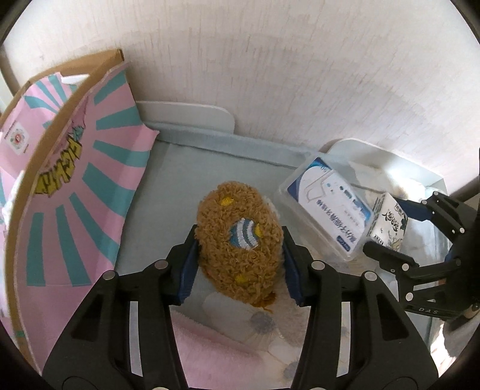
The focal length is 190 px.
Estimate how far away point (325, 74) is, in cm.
11.2
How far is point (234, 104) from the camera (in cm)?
14.9
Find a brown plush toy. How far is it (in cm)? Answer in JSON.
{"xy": [240, 240], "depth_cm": 9.4}
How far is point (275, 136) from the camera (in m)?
0.180
